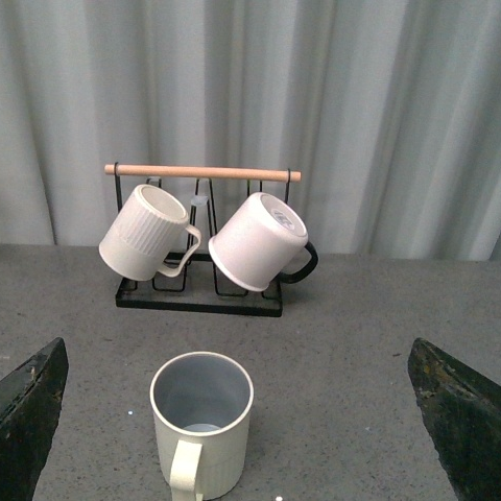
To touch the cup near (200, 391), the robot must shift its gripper 0 cm left, 23 cm down and 19 cm forward.
